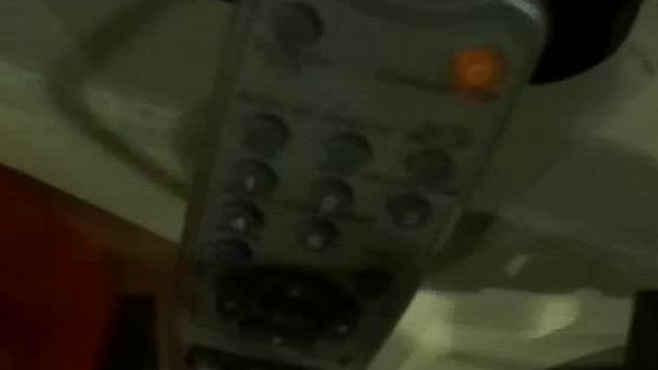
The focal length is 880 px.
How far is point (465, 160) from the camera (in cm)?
13.7
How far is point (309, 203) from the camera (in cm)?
14.8
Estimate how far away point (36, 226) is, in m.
0.190
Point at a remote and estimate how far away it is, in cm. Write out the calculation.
Position in the image: (376, 143)
Endpoints: (206, 155), (452, 225)
Span in the image = √((452 - 206)² + (225 - 155)²) = 256 px
Physical span ≈ 4.3 cm
Depth = focal length · physical span / span in the image = 880 · 4.3 / 256 = 14.8 cm
